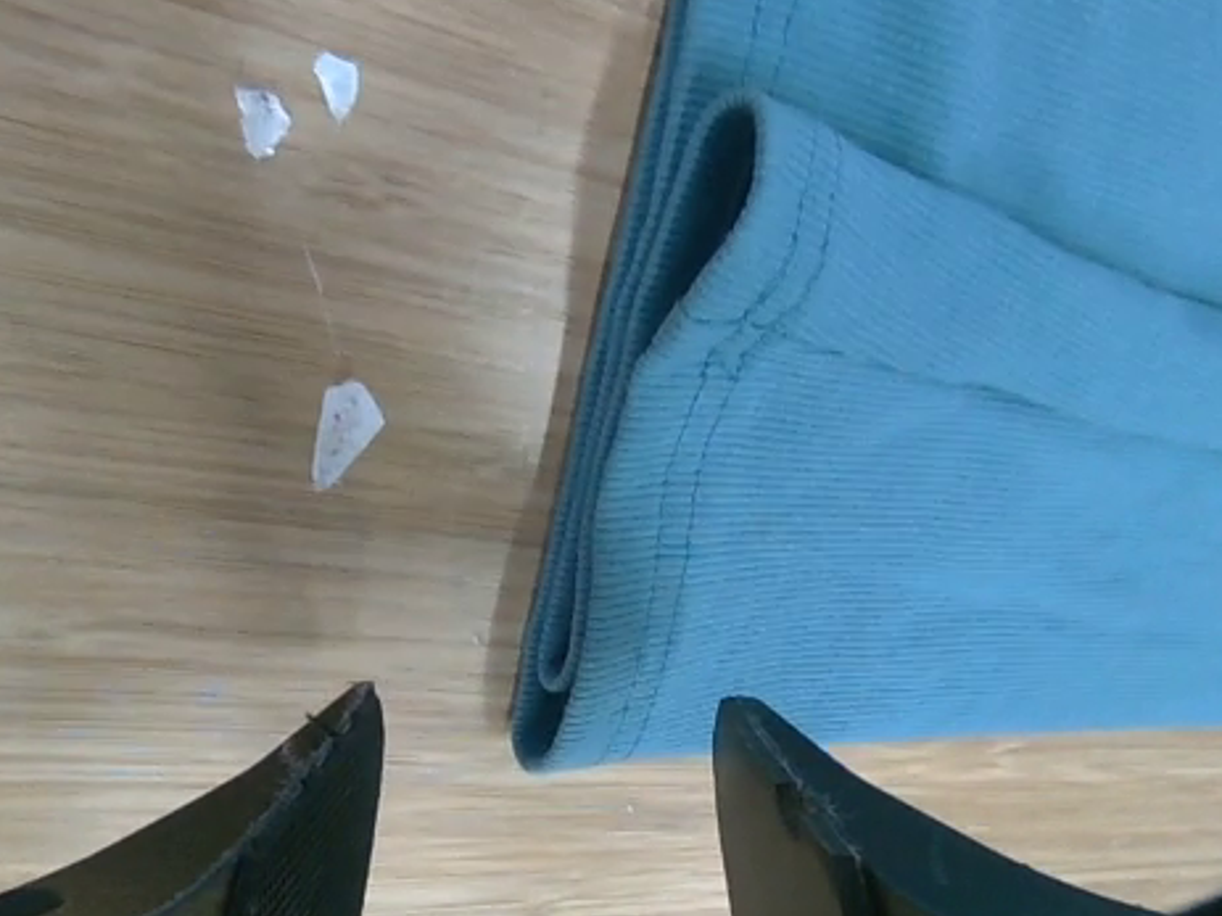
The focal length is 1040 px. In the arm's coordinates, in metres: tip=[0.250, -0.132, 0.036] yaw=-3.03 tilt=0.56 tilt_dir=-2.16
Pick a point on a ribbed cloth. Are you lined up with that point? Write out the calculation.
Ribbed cloth: at (1001, 407)
Spot straight below the gripper: (496, 624)
Gap right in the picture ~ 0.090 m
Gap up in the picture ~ 0.030 m
Picture right, in the arm's axes = (cos(yaw), sin(yaw)) = (cos(-3.03), sin(-3.03)) = (-0.994, -0.111)
Picture up, in the arm's axes = (-sin(yaw), cos(yaw)) = (0.111, -0.994)
Move = gap right * picture right + gap up * picture up = 0.090 * (-0.994, -0.111) + 0.030 * (0.111, -0.994) = (-0.086, -0.040) m
Goal = tip + move = (0.250, -0.132) + (-0.086, -0.040) = (0.164, -0.172) m
Distance to move = sqrt((-0.086)**2 + (-0.040)**2) = 0.095 m
Lined up (within 0.02 m)? 0.095 >= 0.02, so no
